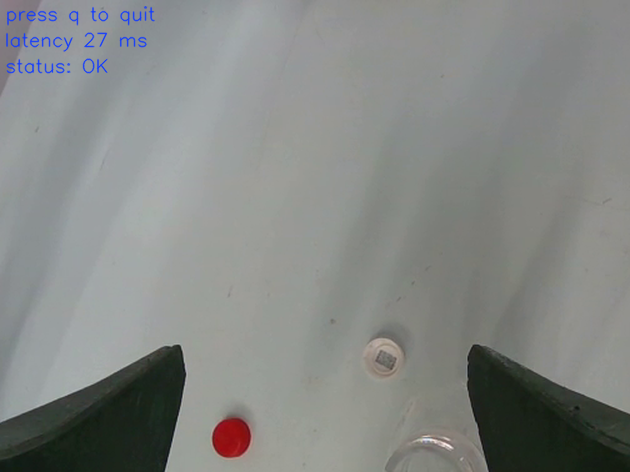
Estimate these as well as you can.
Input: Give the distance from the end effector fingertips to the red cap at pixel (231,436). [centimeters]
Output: ~28.5 cm
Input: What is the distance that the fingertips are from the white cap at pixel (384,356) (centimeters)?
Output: ~22.9 cm
